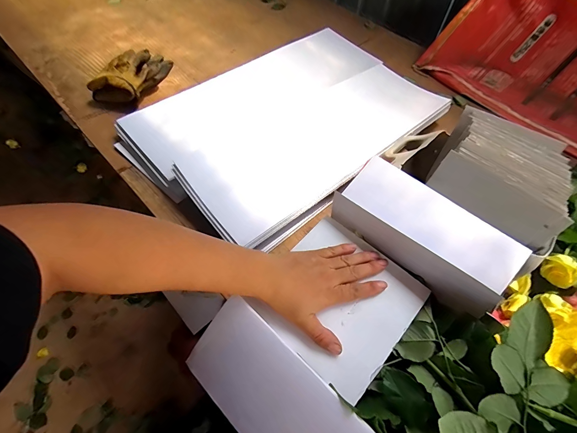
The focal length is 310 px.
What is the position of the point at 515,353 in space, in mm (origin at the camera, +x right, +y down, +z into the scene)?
(212, 128, 287)

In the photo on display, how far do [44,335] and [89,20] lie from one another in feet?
3.908

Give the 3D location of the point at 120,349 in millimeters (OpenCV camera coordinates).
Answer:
(-678, 538, 1234)

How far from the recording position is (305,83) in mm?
731

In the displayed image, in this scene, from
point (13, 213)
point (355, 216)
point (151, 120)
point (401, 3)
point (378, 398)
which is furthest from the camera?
point (401, 3)

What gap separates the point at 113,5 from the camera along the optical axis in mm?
959

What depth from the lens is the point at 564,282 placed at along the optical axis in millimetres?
484

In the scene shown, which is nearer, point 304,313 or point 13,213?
point 13,213

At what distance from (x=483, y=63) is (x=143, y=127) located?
0.925 meters

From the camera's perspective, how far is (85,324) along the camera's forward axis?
1.276 m

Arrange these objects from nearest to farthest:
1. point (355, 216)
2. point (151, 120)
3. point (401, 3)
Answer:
point (355, 216) → point (151, 120) → point (401, 3)

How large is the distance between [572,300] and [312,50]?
742 mm

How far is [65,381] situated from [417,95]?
60.60 inches

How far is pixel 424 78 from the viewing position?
33.22 inches

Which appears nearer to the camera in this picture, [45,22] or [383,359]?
[383,359]

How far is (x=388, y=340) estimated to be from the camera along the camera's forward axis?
330 millimetres

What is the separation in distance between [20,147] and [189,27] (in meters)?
1.633

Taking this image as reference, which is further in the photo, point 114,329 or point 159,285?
point 114,329

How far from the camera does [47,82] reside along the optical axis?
730 mm

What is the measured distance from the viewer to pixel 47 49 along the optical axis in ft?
2.706

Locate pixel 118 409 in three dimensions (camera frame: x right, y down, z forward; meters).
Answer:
(-0.615, 0.701, 1.108)

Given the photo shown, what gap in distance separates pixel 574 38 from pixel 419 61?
1.232ft

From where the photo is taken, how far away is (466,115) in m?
0.535
